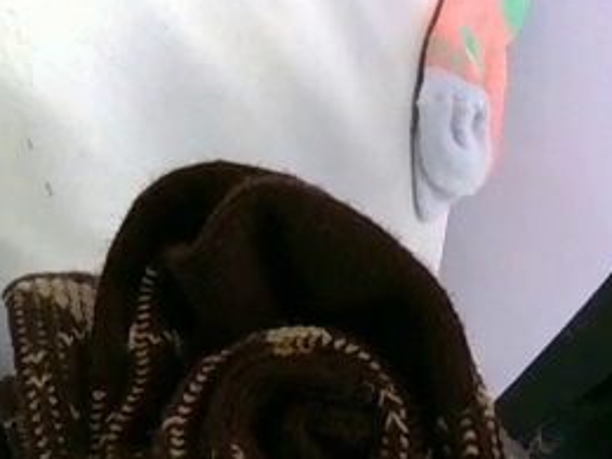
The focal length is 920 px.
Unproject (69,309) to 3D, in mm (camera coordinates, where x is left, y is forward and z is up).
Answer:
(32, 124, -11)

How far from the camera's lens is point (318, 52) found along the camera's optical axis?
31.0cm

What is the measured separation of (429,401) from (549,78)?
21.10 inches

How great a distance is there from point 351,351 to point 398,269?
0.040ft

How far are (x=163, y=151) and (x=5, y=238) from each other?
0.194ft

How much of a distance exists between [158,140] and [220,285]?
107 millimetres

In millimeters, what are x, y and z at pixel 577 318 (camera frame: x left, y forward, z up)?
(-46, 155, -15)

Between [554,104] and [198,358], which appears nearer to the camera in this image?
[198,358]

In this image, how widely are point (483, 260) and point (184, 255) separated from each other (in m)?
0.493

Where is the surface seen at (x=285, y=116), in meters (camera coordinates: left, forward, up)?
(0.006, 0.288, 0.034)

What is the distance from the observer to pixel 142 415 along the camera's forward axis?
0.352 feet

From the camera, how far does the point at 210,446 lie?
0.317 feet

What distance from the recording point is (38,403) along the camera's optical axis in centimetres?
11.2

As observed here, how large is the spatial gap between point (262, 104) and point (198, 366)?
171 mm

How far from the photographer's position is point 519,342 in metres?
0.571

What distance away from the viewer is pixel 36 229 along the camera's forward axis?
0.568 ft

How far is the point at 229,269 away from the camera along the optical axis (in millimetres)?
114

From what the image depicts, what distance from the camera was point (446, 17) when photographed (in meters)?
0.460

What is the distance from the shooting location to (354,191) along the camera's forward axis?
0.364 metres
